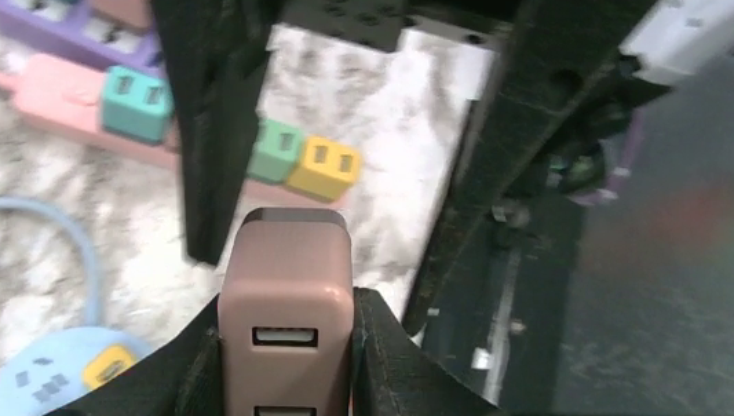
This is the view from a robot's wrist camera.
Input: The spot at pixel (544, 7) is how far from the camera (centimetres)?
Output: 10.9 cm.
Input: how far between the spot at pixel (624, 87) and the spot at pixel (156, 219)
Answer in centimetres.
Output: 33.7 cm.
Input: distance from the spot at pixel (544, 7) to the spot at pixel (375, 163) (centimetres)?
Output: 38.0 cm.
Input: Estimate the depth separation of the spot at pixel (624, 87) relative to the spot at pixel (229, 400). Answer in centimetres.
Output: 31.6 cm.
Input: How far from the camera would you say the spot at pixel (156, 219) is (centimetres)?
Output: 40.0 cm.
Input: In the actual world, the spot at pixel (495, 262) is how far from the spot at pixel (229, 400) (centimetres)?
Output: 41.1 cm.
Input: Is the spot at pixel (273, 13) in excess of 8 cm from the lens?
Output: Yes.
